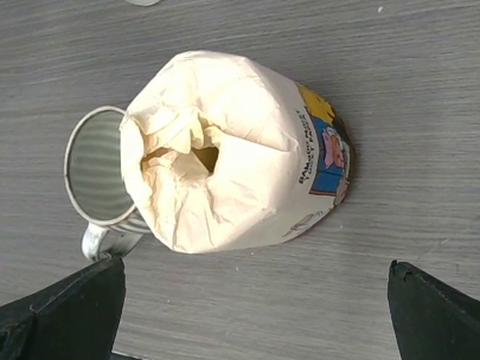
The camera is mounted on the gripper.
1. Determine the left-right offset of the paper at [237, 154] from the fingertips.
0.010 m left, roughly.
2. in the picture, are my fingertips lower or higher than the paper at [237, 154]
The fingertips are lower in the picture.
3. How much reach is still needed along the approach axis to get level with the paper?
Something like 0.095 m.
